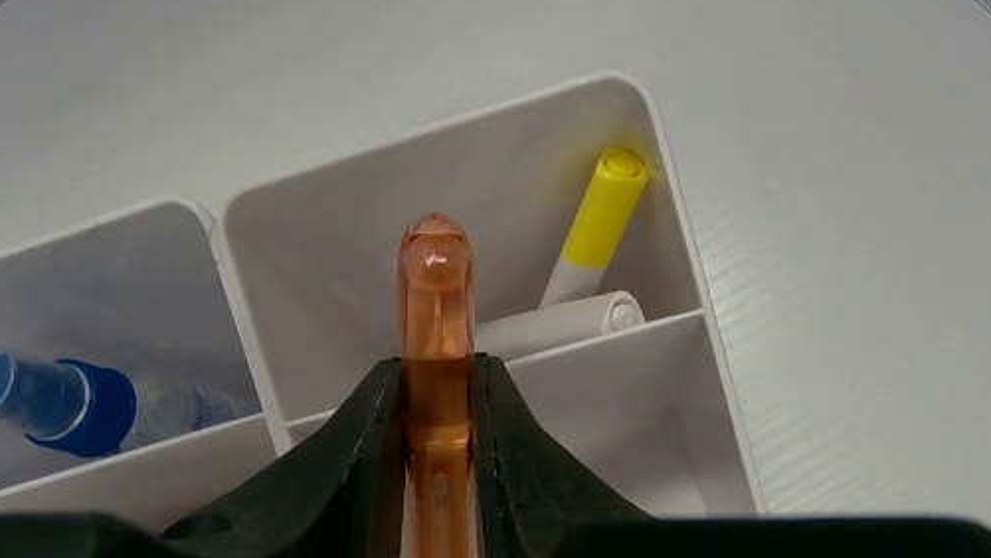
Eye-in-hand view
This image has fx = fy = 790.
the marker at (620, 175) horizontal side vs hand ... right
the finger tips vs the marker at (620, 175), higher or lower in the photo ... lower
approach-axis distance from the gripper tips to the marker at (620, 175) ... 1.9 inches
